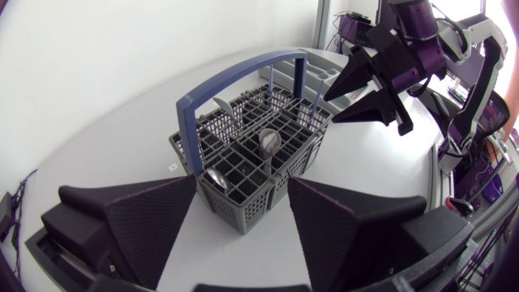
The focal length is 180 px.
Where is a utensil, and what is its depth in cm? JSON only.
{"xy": [219, 178], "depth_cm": 19.1}
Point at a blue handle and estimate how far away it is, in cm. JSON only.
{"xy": [206, 90], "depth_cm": 15.5}
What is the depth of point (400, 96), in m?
0.590
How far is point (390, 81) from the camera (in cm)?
17.2
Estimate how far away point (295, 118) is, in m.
0.278
